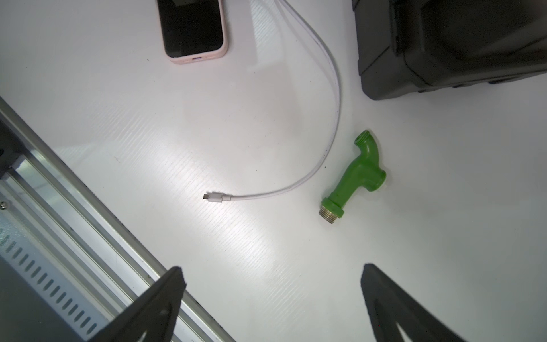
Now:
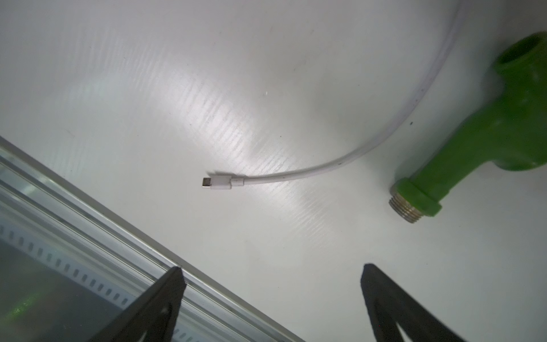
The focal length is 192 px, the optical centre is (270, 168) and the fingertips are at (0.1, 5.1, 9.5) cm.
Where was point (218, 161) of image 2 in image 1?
[214, 185]
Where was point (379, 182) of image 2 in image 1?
[313, 201]
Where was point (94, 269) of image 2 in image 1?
[81, 291]
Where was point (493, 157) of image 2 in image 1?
[362, 183]
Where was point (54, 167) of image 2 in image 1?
[93, 183]
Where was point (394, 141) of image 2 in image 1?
[317, 176]
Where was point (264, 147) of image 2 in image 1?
[245, 177]
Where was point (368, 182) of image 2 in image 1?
[307, 201]
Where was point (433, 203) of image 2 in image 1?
[339, 209]
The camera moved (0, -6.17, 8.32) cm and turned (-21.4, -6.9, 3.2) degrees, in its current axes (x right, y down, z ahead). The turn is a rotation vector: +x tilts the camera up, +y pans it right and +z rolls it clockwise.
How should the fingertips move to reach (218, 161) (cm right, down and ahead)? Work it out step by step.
Match in image 1: (214, 185)
Lens distortion: small
Corrected for the turn = (214, 185) rotated by (21.4, 6.9, -3.2) degrees = (236, 115)
Disparity in y = 115 - 161 = -46 px
Pixels from centre = 115 - 168 = -53 px
Depth = (focal length * move down - pixels from centre * move ahead) / disparity = (192 * (-6.17) - (-53) * 8.32) / (-46) = (-1184.64 - (-440.96)) / (-46) = -743.68 / (-46) = 16.2 cm
Right of the camera = (x - centre x) * depth / focal length = (218 - 270) * 16.2 / 192 = -4.4 cm
Down from the camera = (y - centre y) * depth / focal length = (161 - 168) * 16.2 / 192 = -0.6 cm
Offset = (right, down, depth) - fingertips = (-4.4, -0.6, 16.2) - (0.1, 5.1, 9.5) = (-4.5, -5.7, 6.7) cm
Would closing now pinch that exact spot? no
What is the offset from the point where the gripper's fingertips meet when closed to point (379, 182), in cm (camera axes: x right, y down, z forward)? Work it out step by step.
Match in image 1: (313, 201)
Lens distortion: small
Corrected for the turn = (313, 201) rotated by (21.4, 6.9, -3.2) degrees = (339, 125)
Disparity in y = 125 - 182 = -57 px
Pixels from centre = 125 - 168 = -43 px
Depth = (focal length * move down - pixels from centre * move ahead) / disparity = (192 * (-6.17) - (-43) * 8.32) / (-57) = (-1184.64 - (-357.76)) / (-57) = -826.88 / (-57) = 14.5 cm
Right of the camera = (x - centre x) * depth / focal length = (379 - 270) * 14.5 / 192 = 8.2 cm
Down from the camera = (y - centre y) * depth / focal length = (182 - 168) * 14.5 / 192 = 1.1 cm
Offset = (right, down, depth) - fingertips = (8.2, 1.1, 14.5) - (0.1, 5.1, 9.5) = (8.1, -4.0, 5.0) cm
Would closing now pinch that exact spot? no
